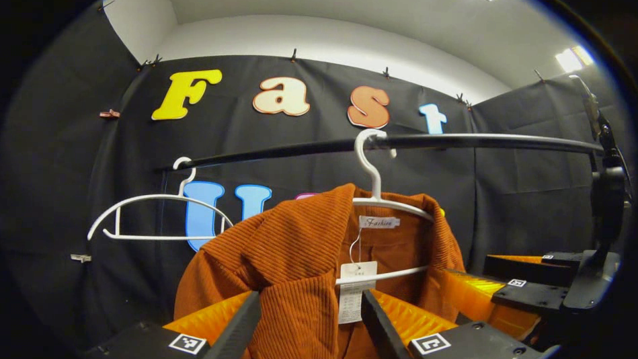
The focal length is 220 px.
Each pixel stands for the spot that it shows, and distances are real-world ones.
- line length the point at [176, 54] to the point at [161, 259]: 185.2 centimeters
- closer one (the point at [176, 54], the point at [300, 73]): the point at [300, 73]
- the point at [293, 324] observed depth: 13.8 centimeters
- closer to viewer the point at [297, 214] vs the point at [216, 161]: the point at [297, 214]
